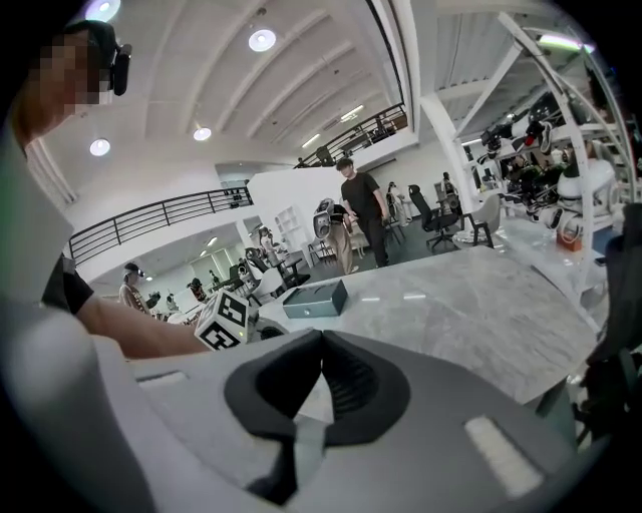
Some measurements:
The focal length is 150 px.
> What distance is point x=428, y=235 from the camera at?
about 312 centimetres
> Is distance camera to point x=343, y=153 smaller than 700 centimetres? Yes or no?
yes
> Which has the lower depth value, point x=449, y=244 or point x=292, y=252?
point x=449, y=244
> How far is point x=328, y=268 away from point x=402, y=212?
about 333 centimetres
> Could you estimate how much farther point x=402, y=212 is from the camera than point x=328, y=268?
about 91 centimetres
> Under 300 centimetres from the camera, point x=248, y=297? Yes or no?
yes
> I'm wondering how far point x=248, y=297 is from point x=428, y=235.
about 384 centimetres
